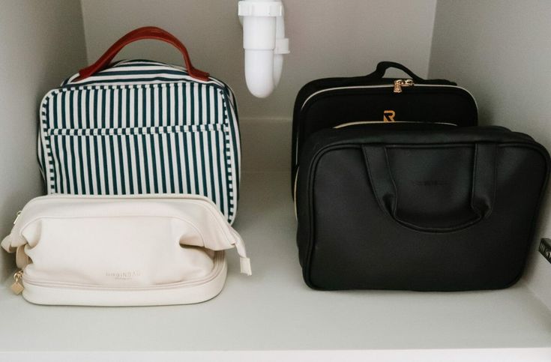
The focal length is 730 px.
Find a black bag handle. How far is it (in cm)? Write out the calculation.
Location: (477, 189)
Edges: (370, 182), (495, 189)
Apparent size = √((495 − 370)² + (189 − 182)²) = 125 px
Actual size ≈ 13.7 cm
Distance = focal length × actual size / apparent size = 730 × 13.7 / 125 = 80.0 cm
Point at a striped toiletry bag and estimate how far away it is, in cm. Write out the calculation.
Location: (142, 130)
Edges: (40, 122), (239, 140)
Apparent size = √((239 − 40)² + (140 − 122)²) = 200 px
Actual size ≈ 25.3 cm
Distance = focal length × actual size / apparent size = 730 × 25.3 / 200 = 92.3 cm
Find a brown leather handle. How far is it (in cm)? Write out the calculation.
Location: (139, 37)
Edges: (79, 71), (184, 49)
Apparent size = √((184 − 79)² + (71 − 49)²) = 107 px
Actual size ≈ 13.8 cm
Distance = focal length × actual size / apparent size = 730 × 13.8 / 107 = 94.1 cm
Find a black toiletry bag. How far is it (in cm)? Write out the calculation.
Location: (378, 103)
Edges: (294, 111), (469, 94)
Apparent size = √((469 − 294)² + (111 − 94)²) = 176 px
Actual size ≈ 22.8 cm
Distance = focal length × actual size / apparent size = 730 × 22.8 / 176 = 94.6 cm
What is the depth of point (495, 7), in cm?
93.6
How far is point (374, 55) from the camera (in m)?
1.135
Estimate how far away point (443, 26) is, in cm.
109.5
